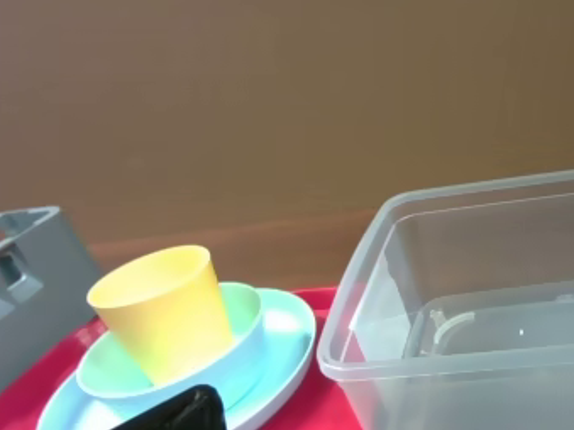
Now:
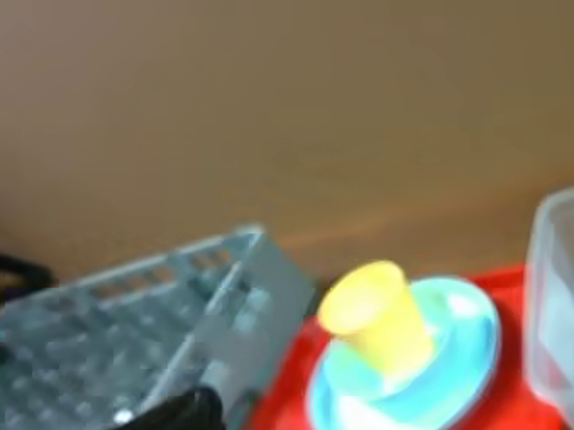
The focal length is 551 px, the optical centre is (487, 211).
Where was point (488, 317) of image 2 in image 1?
[307, 333]
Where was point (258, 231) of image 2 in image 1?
[54, 209]
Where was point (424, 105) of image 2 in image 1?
[292, 114]
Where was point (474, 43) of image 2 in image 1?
[358, 56]
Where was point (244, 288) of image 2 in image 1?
[9, 269]
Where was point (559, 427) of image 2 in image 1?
out of view
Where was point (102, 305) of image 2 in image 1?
out of view
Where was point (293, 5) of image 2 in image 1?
out of view
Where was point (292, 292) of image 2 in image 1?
[75, 289]
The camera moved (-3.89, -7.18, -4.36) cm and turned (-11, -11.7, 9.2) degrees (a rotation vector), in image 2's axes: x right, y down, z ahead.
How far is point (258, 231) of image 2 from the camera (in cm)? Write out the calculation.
Match in image 1: (54, 209)
Lens distortion: too large to triangulate
Depth ≈ 62.0 cm
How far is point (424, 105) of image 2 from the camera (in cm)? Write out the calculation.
Match in image 1: (292, 114)
Lens distortion: small
Without the rotation = (292, 114) rotated by (11, 11.7, -9.2) degrees = (384, 32)
Disparity in y = 32 − 105 = -73 px
Pixels from centre = 32 − 211 = -179 px
Depth = (focal length × move down − pixels from centre × move ahead) ÷ disparity = (551 × (-7.18) − (-179) × (-4.36)) ÷ (-73) = (-3956.18 − 780.44) ÷ (-73) = -4736.62 ÷ (-73) = 64.9 cm
